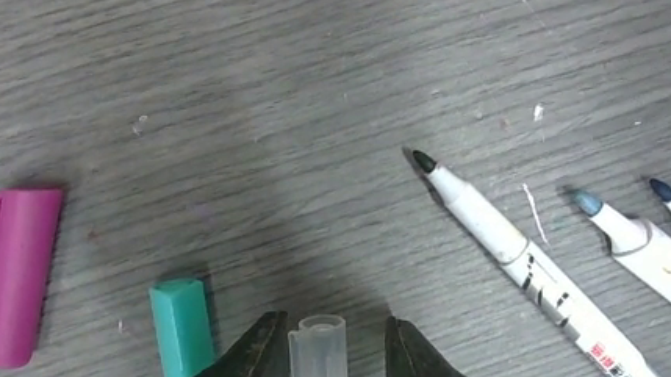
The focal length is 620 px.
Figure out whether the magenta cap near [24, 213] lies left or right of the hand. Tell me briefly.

To reach the magenta cap near [24, 213], the hand has to go left.

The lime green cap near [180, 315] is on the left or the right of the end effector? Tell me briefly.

The lime green cap near [180, 315] lies to the gripper's left.

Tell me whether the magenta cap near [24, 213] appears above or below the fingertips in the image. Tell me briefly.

In the image, the magenta cap near [24, 213] is above the fingertips.

